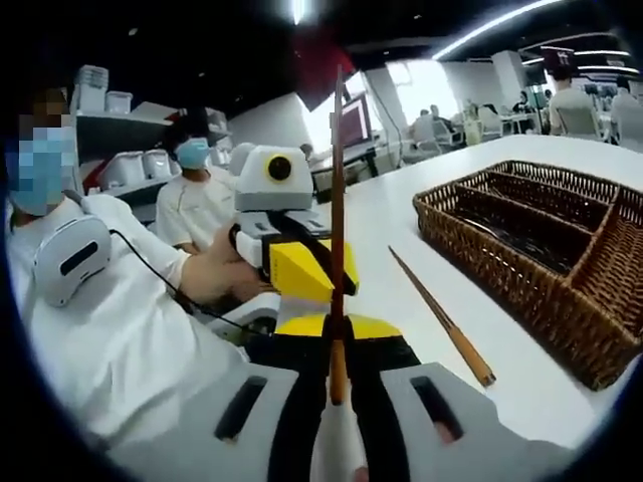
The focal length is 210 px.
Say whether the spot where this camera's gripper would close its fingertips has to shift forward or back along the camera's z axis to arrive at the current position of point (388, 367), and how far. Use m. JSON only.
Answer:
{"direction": "back", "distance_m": 0.064}

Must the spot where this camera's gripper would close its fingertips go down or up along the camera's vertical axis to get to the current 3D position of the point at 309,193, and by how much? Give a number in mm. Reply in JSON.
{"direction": "up", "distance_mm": 88}

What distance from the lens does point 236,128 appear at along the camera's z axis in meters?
3.249

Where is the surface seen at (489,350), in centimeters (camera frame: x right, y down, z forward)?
(11.8, 9.3, 10.6)

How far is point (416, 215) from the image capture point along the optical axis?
36.7 centimetres

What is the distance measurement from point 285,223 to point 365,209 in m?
0.328

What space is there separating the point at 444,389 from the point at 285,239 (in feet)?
0.401

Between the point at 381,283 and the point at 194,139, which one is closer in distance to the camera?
the point at 381,283

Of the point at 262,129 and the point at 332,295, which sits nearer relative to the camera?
the point at 332,295

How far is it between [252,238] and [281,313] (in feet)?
0.447

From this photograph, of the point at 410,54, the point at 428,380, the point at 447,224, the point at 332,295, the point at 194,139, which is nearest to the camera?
the point at 428,380

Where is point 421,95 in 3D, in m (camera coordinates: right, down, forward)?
(1.619, -2.375, 3.109)

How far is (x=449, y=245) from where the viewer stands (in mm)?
221

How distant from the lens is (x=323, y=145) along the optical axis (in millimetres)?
3358

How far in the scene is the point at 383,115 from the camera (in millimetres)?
3191

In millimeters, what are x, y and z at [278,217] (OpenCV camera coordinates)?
(-51, -9, 200)

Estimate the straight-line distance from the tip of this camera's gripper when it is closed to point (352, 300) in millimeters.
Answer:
100

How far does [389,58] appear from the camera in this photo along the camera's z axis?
2.914 metres

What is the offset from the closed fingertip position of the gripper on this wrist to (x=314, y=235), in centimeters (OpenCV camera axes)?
(-2.5, -4.8, 4.2)

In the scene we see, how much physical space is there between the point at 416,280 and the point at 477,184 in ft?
0.699

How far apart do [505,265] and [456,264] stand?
88 millimetres

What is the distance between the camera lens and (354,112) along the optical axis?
84.6 centimetres

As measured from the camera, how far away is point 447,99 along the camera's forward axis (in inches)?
121.36

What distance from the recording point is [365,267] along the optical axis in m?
0.276

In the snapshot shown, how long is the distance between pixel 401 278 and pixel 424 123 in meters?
2.708

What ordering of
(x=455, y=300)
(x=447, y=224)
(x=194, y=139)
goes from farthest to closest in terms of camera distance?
(x=194, y=139) → (x=447, y=224) → (x=455, y=300)

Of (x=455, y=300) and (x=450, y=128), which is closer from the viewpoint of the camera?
(x=455, y=300)
